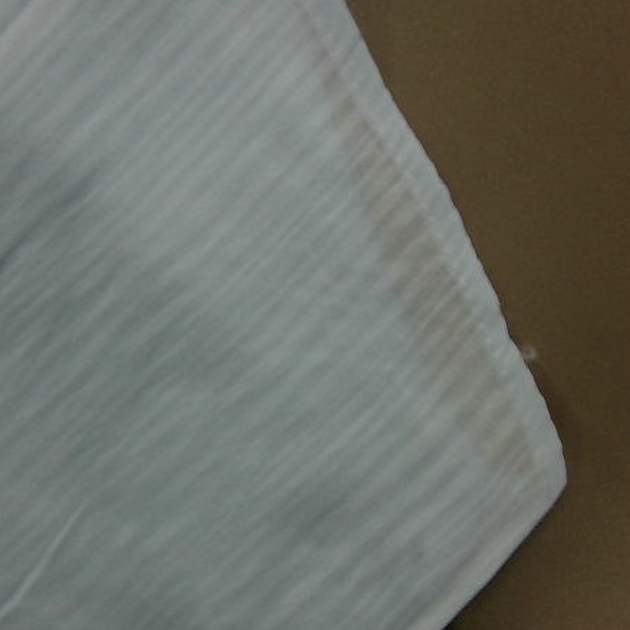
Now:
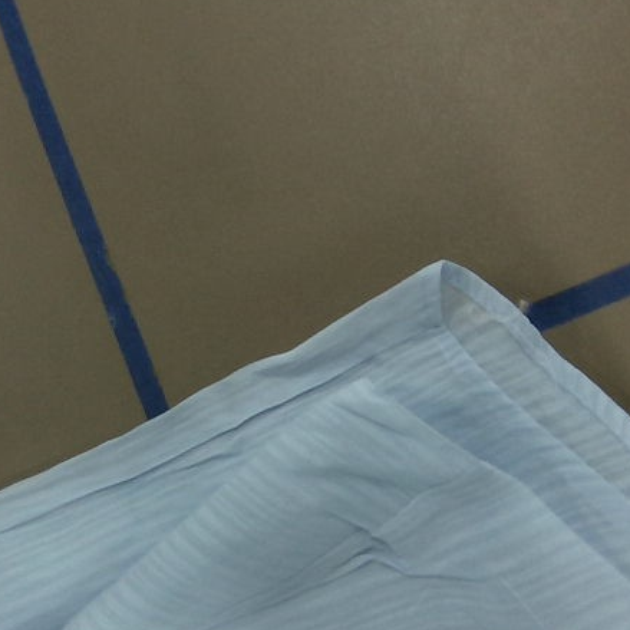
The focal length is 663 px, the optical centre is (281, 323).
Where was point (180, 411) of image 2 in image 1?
out of view
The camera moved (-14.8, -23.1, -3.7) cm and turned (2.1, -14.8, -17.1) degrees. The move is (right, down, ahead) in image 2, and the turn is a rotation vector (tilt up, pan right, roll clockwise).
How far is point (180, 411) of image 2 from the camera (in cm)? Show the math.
Same point in image 1: out of view, so can't triangulate
Estimated depth ~ 24.4 cm
